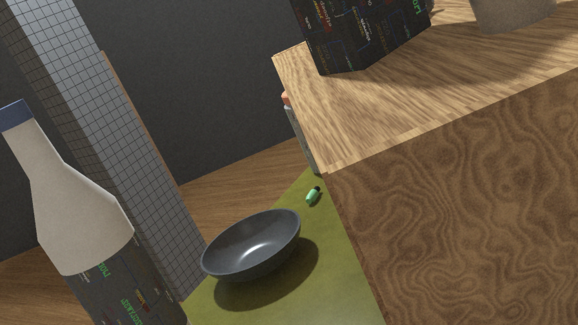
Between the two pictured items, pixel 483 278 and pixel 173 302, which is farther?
pixel 173 302

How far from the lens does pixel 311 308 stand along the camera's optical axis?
0.530m

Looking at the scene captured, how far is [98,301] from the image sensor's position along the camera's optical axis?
46.7 centimetres

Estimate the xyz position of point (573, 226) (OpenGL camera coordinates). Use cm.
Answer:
(15.3, -3.4, -27.9)

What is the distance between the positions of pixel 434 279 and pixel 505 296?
0.044 metres

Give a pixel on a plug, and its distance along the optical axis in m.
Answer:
(313, 195), 0.745 m

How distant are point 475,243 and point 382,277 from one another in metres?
0.053

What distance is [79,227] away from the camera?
0.445 metres

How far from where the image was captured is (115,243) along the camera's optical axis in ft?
1.522

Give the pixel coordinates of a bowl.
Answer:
(252, 246)

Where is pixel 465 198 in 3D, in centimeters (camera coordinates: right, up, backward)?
(9.1, -1.9, -26.8)

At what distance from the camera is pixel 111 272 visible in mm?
462

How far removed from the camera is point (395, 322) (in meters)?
0.289

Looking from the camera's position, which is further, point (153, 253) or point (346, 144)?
point (153, 253)

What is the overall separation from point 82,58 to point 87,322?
115.0cm

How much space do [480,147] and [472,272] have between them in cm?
7.2

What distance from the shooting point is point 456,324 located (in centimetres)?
29.4

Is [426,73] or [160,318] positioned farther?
[160,318]

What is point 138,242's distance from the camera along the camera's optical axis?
0.491 metres
